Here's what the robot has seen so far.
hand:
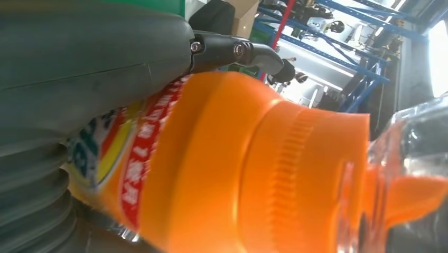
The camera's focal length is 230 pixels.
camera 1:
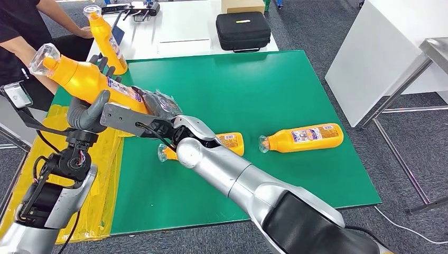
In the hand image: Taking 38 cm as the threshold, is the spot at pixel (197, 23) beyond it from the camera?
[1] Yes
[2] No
1
